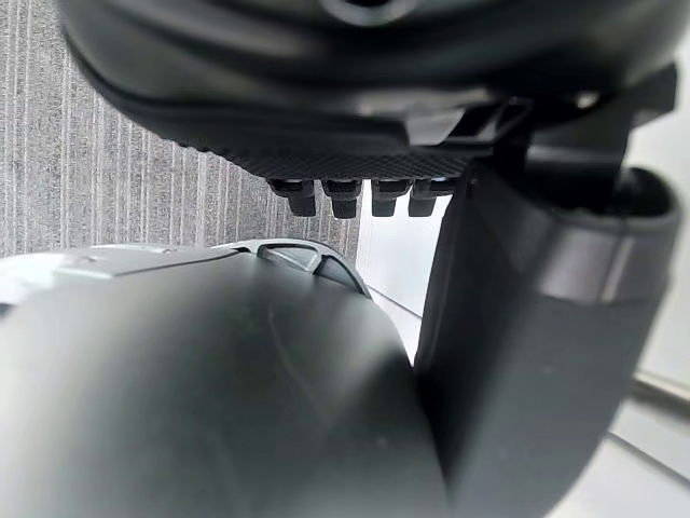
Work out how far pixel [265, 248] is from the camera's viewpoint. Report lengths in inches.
6.6 in
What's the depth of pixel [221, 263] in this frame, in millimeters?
108 mm
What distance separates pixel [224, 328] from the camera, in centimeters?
7.9 cm
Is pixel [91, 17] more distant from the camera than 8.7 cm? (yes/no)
no
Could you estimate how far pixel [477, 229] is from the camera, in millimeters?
52 mm
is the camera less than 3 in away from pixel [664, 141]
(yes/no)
no
